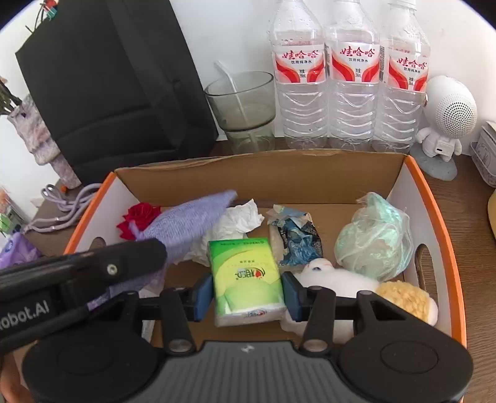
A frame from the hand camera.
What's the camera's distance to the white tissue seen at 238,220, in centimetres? 21.3cm.
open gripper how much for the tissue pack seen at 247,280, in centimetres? It measures about 3.7cm.
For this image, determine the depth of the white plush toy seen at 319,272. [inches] 6.0in.
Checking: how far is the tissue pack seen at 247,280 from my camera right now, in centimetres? It's about 12.6cm away.
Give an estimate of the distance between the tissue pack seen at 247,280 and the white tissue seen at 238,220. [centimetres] They're about 9.4cm apart.
